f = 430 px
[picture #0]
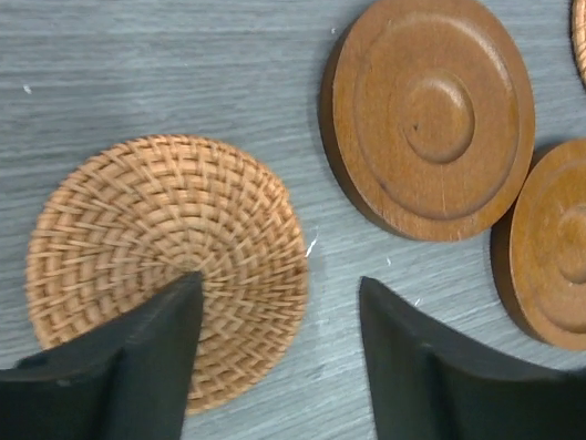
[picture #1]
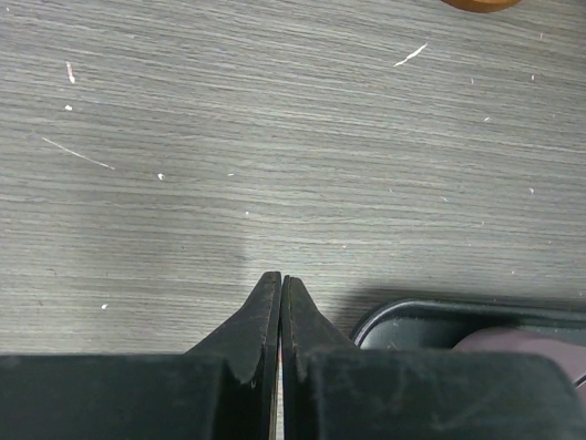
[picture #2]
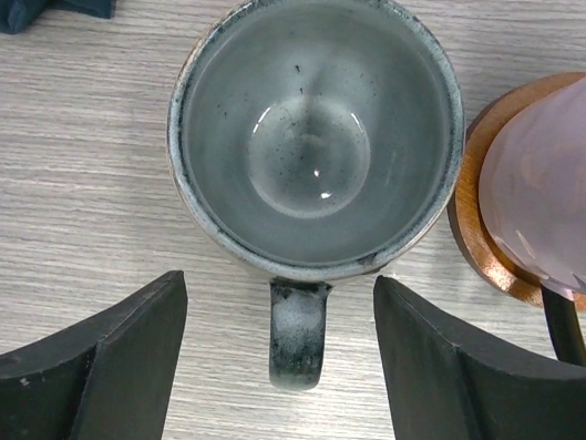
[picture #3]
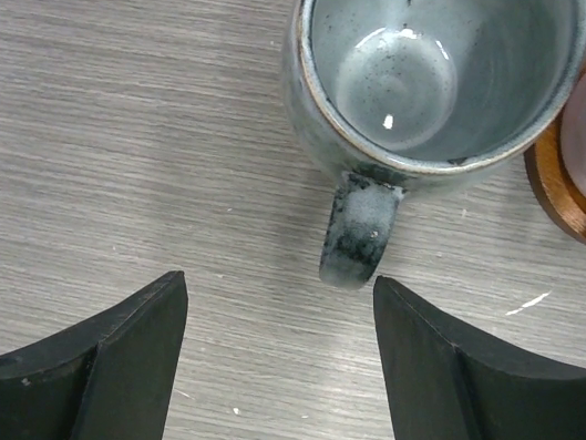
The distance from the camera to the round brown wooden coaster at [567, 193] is 0.201 metres.
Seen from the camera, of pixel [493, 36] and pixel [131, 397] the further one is pixel [493, 36].
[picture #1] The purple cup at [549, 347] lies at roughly 0.208 metres from the camera.
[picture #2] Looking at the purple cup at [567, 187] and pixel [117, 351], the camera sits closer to pixel [117, 351].
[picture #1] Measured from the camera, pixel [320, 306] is 0.244 metres away.
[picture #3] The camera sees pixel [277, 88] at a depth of 0.218 metres.
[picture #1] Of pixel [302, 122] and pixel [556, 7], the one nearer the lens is pixel [302, 122].
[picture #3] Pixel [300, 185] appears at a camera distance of 0.219 metres.
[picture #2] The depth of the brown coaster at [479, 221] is 0.199 metres.
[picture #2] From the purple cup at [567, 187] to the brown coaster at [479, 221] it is 0.074 metres.
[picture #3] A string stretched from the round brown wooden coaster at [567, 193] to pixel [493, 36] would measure 0.087 metres.
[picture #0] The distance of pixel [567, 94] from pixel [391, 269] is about 0.142 metres.
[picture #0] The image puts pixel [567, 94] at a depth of 0.233 metres.
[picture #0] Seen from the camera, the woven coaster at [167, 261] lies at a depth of 0.147 metres.
